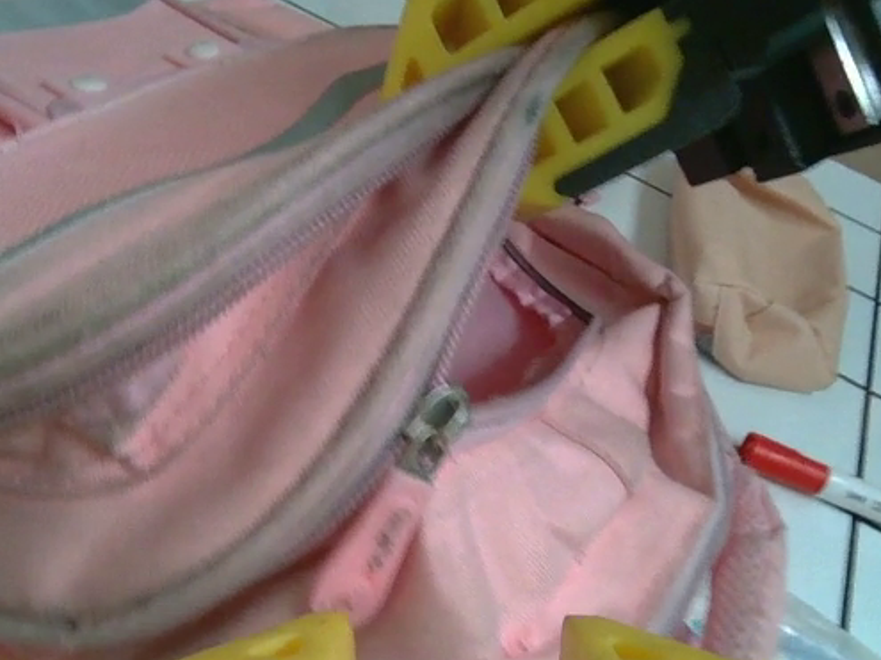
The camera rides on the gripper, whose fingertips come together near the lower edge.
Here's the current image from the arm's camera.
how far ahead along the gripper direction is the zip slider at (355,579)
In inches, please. Still 1.1 inches.
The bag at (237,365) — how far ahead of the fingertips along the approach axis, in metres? 0.048 metres from the fingertips.
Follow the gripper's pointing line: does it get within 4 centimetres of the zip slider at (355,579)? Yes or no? yes
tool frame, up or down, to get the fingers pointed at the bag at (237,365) You'd move up.
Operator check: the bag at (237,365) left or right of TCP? Left, that's it.
